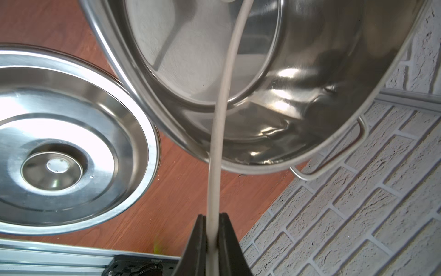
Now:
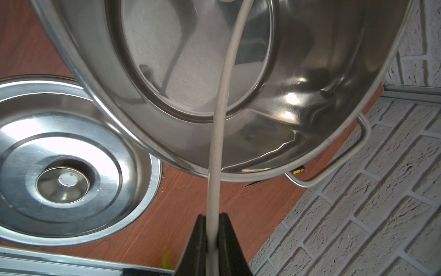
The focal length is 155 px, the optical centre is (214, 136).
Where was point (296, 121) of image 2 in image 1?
[297, 116]
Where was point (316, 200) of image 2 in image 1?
[299, 189]
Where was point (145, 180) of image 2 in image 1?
[141, 168]
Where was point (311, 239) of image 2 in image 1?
[293, 224]
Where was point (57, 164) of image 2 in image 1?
[45, 148]
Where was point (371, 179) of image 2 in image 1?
[350, 172]
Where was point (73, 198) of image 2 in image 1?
[65, 185]
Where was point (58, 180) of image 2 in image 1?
[47, 166]
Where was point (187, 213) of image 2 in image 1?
[181, 201]
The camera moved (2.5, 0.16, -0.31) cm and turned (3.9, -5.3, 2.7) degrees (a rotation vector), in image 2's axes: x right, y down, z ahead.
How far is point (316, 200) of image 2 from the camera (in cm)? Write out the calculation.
In image 1: (299, 189)
Lens distortion: small
With the camera's turn undone = (299, 189) rotated by (-3.9, 5.3, -2.7) degrees = (324, 200)
Disparity in x = 324 - 316 = 8 px, too small to triangulate
Depth: about 48.5 cm
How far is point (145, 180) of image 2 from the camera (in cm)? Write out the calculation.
In image 1: (141, 168)
Lens distortion: small
With the camera's turn undone = (141, 168) rotated by (-3.9, 5.3, -2.7) degrees = (159, 181)
Disparity in x = 159 - 145 = 14 px
Pixels from centre = 159 - 214 = -55 px
Depth = (focal length * move right - pixels from centre * move ahead) / disparity = (155 * 2.5 - (-55) * (-0.31)) / 14 = (387.5 - 17.05) / 14 = 370.45 / 14 = 26.5 cm
